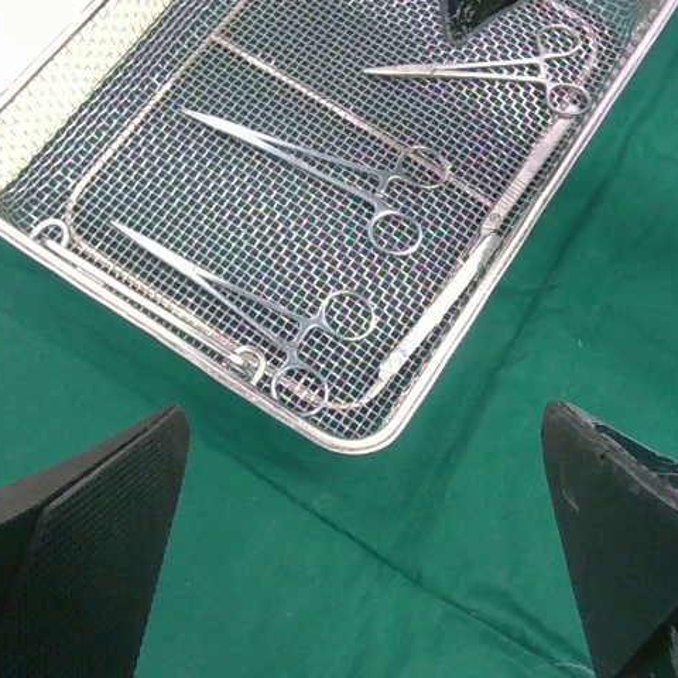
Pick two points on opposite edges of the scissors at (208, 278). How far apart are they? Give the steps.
Actual span: about 12.8 cm
Endpoints: (114, 220), (304, 338)
Apparent span = sqrt((304 - 114)^2 + (338 - 220)^2) = 224 px
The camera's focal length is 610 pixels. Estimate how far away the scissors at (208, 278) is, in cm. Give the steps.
Depth = focal length * actual span / apparent span = 610 * 12.8 / 224 = 34.9 cm
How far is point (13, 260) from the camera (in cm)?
34.3
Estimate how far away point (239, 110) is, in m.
0.373
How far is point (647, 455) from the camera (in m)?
0.108
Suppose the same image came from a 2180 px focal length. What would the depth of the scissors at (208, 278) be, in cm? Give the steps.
Depth = focal length * actual span / apparent span = 2180 * 12.8 / 224 = 124.6 cm
